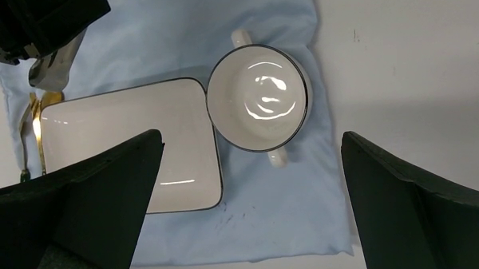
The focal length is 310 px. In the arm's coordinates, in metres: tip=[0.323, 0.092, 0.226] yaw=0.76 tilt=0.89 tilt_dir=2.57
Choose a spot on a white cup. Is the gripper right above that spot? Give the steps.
White cup: pixel (259, 89)
Where the gripper would land: (304, 115)
Offset right in the picture ≈ -0.054 m
Offset up in the picture ≈ 0.025 m
Picture right, in the arm's axes = (cos(yaw), sin(yaw)) = (cos(0.76), sin(0.76)) = (0.725, 0.689)
Picture up, in the arm's axes = (-sin(yaw), cos(yaw)) = (-0.689, 0.725)
Move = offset right × picture right + offset up × picture up = -0.054 × (0.725, 0.689) + 0.025 × (-0.689, 0.725) = (-0.056, -0.019) m
Target = tip + move = (0.323, 0.092) + (-0.056, -0.019) = (0.267, 0.073) m
Distance to move = √((-0.056)² + (-0.019)²) = 0.059 m
Lined up (within 0.02 m)? 0.059 ≥ 0.02, so no
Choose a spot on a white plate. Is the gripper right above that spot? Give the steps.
White plate: pixel (81, 128)
Where the gripper would land: (304, 115)
Offset right in the picture ≈ -0.296 m
Offset up in the picture ≈ -0.025 m
Picture right, in the arm's axes = (cos(yaw), sin(yaw)) = (cos(0.76), sin(0.76)) = (0.725, 0.689)
Picture up, in the arm's axes = (-sin(yaw), cos(yaw)) = (-0.689, 0.725)
Move = offset right × picture right + offset up × picture up = -0.296 × (0.725, 0.689) + (-0.025) × (-0.689, 0.725) = (-0.197, -0.222) m
Target = tip + move = (0.323, 0.092) + (-0.197, -0.222) = (0.126, -0.130) m
Distance to move = √((-0.197)² + (-0.222)²) = 0.297 m
Lined up (within 0.02 m)? 0.297 ≥ 0.02, so no
